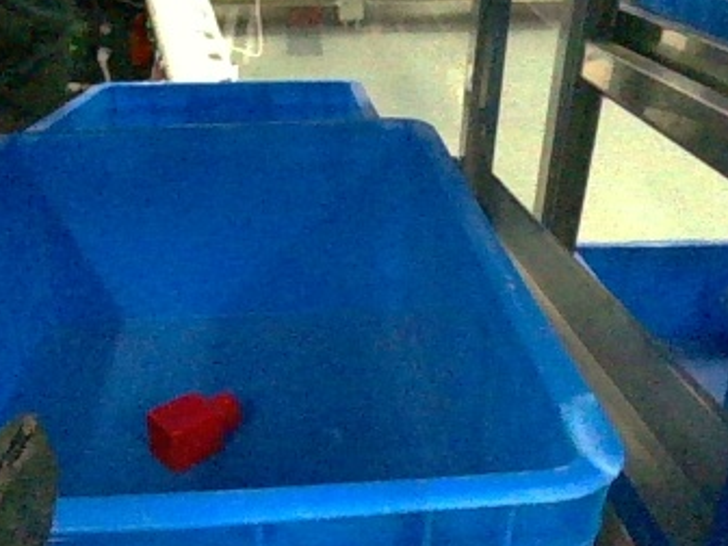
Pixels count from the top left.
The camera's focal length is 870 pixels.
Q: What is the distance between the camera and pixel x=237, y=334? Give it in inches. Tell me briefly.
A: Pixel x=237, y=334 has a depth from the camera of 27.1 inches.
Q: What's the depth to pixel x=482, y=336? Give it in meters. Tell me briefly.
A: Measured from the camera, pixel x=482, y=336 is 0.444 meters away.
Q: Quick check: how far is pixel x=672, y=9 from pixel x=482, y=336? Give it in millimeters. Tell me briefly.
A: The direct distance between pixel x=672, y=9 and pixel x=482, y=336 works out to 725 millimeters.
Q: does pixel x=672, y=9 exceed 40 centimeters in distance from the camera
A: Yep.
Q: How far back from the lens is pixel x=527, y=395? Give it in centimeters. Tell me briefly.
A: From the lens, pixel x=527, y=395 is about 35.4 centimeters away.
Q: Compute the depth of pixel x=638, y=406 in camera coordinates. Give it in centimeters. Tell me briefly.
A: Pixel x=638, y=406 lies at roughly 65.3 centimeters from the camera.
